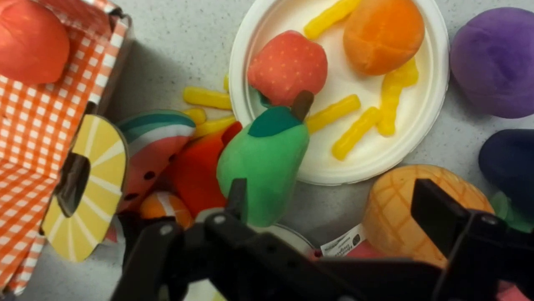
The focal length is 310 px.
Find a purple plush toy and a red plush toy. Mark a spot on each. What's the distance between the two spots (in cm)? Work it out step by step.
Purple plush toy: at (496, 62), depth: about 20.4 cm
Red plush toy: at (288, 69), depth: about 19.8 cm
Offset in the image plane: about 14.0 cm
Depth offset = 20.4 - 19.8 = 0.6 cm
Straight-line distance = sqrt(offset in the image plane^2 + depth offset^2) = sqrt(14.0^2 + 0.6^2) = 14.0 cm
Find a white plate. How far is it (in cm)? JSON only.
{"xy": [333, 177], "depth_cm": 26.2}
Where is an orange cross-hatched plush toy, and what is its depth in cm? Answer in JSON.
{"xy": [400, 200], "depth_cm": 23.0}
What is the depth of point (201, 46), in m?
0.240
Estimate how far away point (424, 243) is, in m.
0.219
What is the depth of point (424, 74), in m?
0.247
